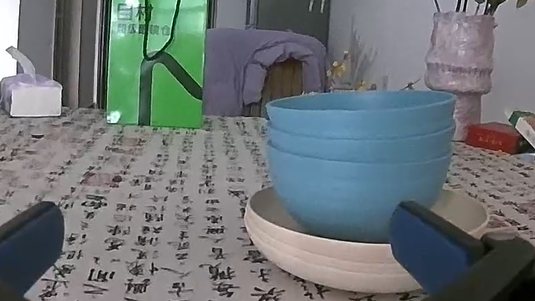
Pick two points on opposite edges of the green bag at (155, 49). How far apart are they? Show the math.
True size ≈ 17.9 cm
Edges: (109, 47), (204, 52)
Size in the image = √((204 − 109)² + (52 − 47)²) = 95 px
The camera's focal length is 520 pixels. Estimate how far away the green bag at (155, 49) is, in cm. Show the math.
Depth = focal length × true size / size in the image = 520 × 17.9 / 95 = 98.0 cm
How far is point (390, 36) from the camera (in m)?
2.426
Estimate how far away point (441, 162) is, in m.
0.356
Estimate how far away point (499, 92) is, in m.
1.403
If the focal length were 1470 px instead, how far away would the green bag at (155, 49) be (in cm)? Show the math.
Depth = focal length × true size / size in the image = 1470 × 17.9 / 95 = 277.0 cm
